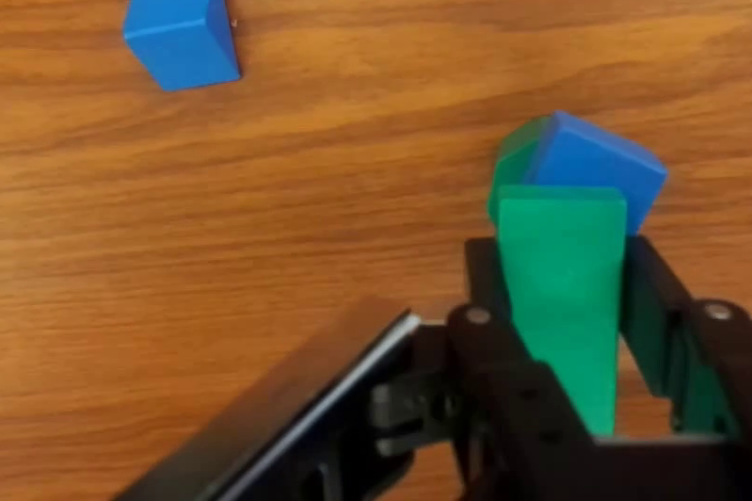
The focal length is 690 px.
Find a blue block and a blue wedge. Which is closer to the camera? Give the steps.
Blue block: at (597, 166), depth ≈ 17.5 cm
Blue wedge: at (183, 27), depth ≈ 22.1 cm
Comparison: 17.5 < 22.1
Answer: blue block
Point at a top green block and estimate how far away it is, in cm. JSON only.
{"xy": [567, 291], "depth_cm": 15.9}
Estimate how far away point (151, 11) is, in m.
0.227
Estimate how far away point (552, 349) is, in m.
0.162
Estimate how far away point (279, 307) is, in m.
0.263
